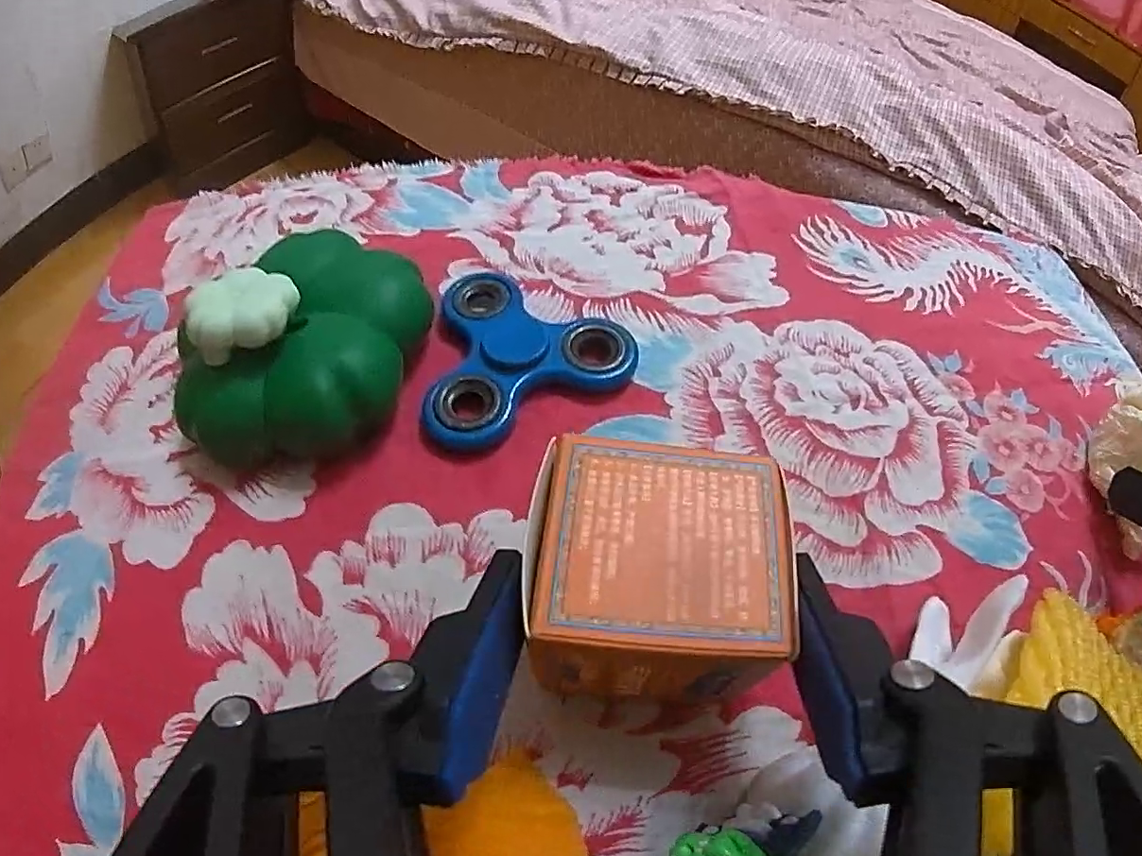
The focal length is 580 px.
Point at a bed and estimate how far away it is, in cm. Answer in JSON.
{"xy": [758, 18], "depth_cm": 70.7}
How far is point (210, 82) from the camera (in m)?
0.88
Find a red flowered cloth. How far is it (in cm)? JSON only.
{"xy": [853, 320], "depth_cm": 22.9}
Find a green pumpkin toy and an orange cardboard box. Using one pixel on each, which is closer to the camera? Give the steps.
Green pumpkin toy: pixel (297, 349), depth ≈ 14.3 cm
Orange cardboard box: pixel (661, 547), depth ≈ 10.6 cm
Depths: 10.6 < 14.3
Closer: orange cardboard box
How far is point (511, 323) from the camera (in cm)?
18.5
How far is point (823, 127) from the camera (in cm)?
57.8
